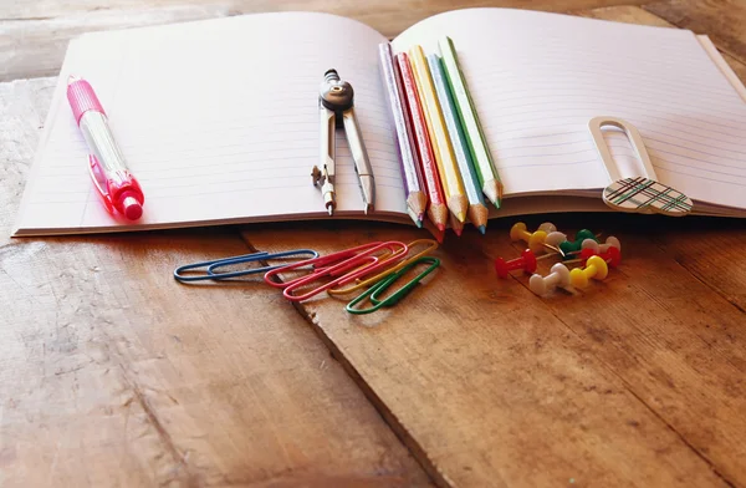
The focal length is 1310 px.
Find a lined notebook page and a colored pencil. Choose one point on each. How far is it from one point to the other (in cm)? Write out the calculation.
Lined notebook page: at (218, 122), depth ≈ 60.6 cm
Colored pencil: at (403, 136), depth ≈ 58.6 cm
Gap across the image ≈ 8.6 cm
Depth gap = 60.6 - 58.6 = 2.0 cm
Straight-line distance = √(gap across the image² + depth gap²) = √(8.6² + 2.0²) = 8.8 cm
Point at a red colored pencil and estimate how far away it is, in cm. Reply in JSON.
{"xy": [423, 146], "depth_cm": 57.8}
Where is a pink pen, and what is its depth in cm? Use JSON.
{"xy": [105, 153], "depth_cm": 57.9}
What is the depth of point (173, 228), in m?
0.559
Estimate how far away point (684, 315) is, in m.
0.521
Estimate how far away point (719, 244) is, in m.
0.560
